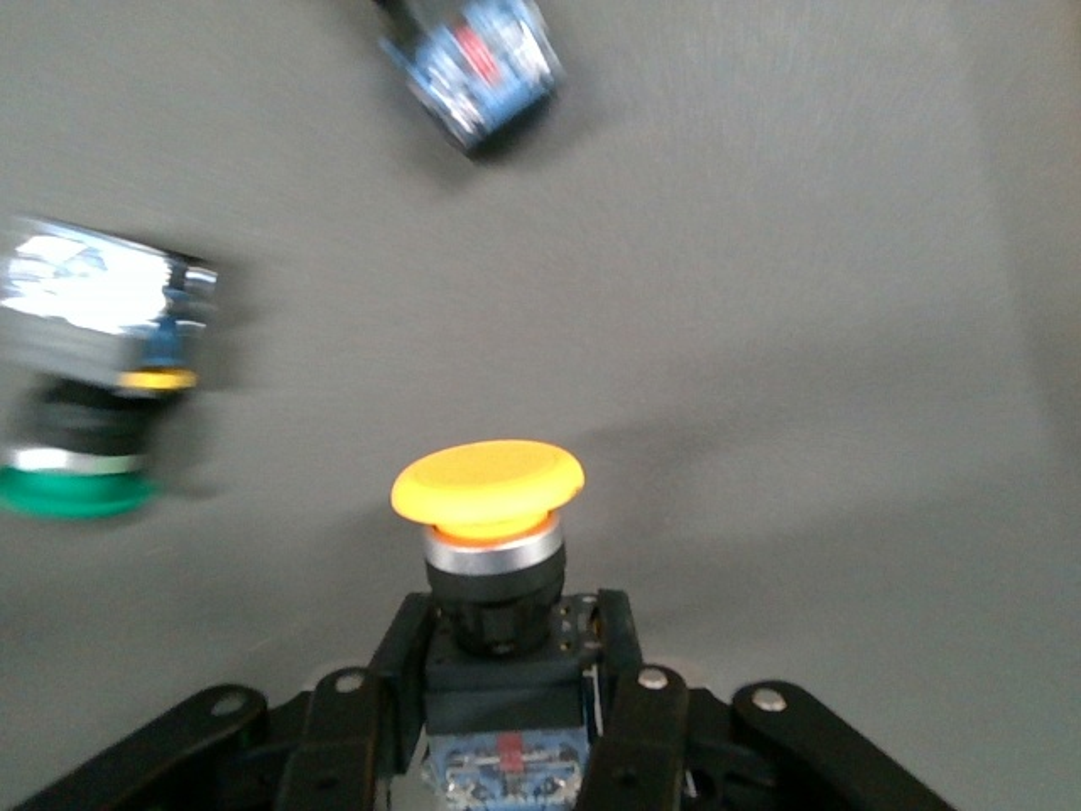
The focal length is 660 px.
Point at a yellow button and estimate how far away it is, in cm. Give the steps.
Pixel: (482, 494)
Endpoints: (401, 513), (581, 468)
Size in the image = √((581 − 401)² + (513 − 468)²) = 186 px
Real size ≈ 3.8 cm
Depth = focal length × real size / size in the image = 660 × 3.8 / 186 = 13.5 cm
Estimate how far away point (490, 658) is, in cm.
13.4
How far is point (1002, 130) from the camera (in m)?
0.194
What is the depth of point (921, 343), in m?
0.205
